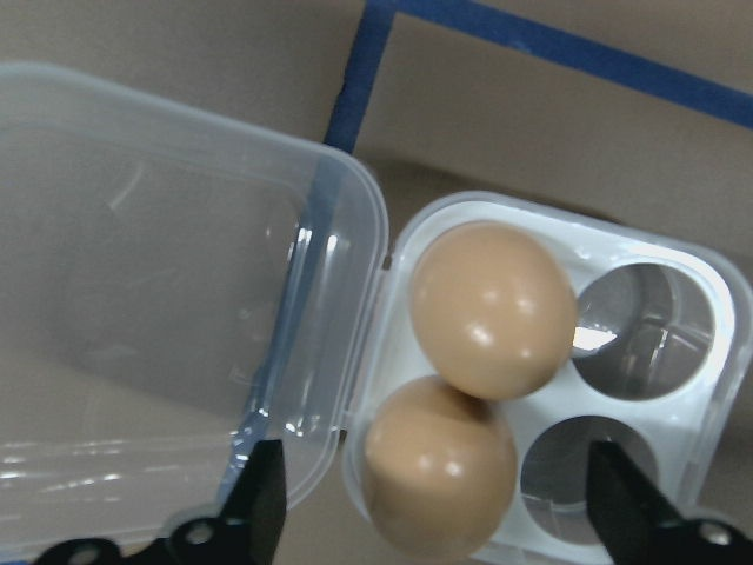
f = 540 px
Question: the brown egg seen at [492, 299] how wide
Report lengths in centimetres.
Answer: 4.0cm

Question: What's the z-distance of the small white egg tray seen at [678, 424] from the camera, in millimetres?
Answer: 161mm

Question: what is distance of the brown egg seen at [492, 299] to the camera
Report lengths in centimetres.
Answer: 13.1cm

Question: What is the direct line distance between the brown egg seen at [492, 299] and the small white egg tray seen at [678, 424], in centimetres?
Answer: 7.8cm

